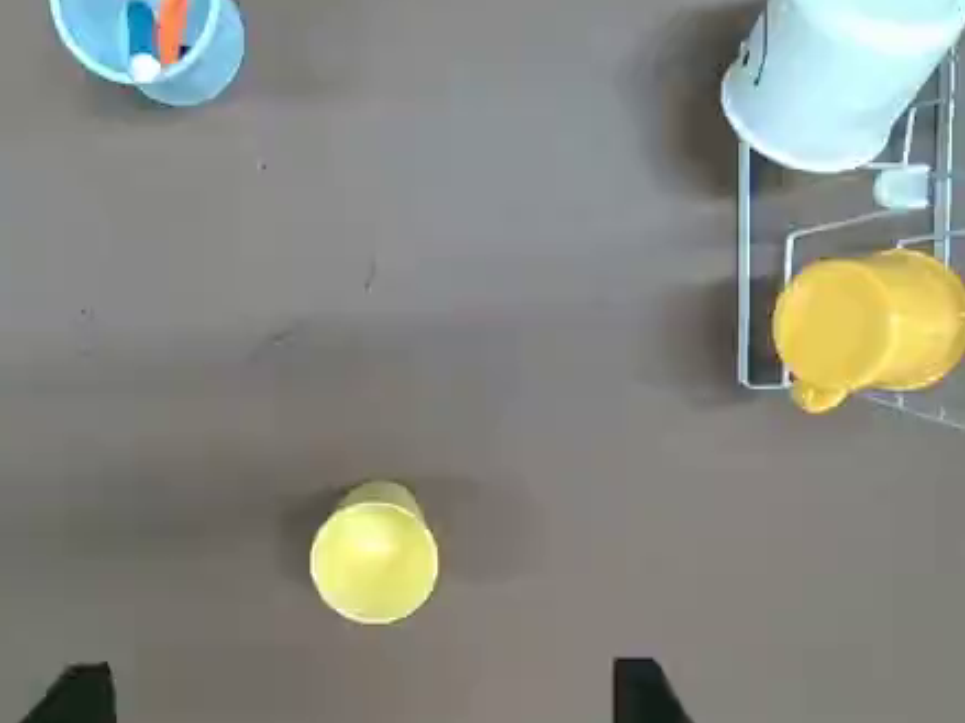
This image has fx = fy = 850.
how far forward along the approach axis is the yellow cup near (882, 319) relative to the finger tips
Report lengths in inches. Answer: 10.0
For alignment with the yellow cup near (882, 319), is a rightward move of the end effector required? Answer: Yep
